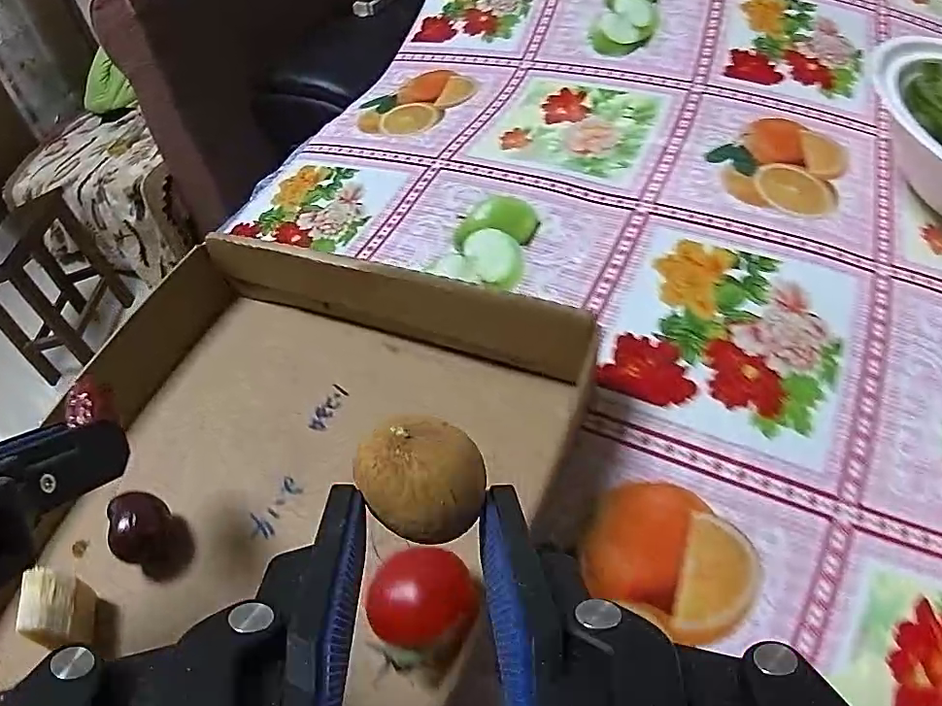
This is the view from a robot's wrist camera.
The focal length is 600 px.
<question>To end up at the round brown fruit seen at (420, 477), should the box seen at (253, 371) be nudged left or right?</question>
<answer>right</answer>
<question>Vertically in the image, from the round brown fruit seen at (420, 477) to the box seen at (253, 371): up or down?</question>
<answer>up</answer>
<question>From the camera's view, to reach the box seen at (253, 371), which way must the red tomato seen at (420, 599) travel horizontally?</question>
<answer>left</answer>
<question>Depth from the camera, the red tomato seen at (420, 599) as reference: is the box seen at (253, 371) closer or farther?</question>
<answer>farther</answer>
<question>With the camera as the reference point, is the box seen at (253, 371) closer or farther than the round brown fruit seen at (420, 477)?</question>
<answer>farther</answer>
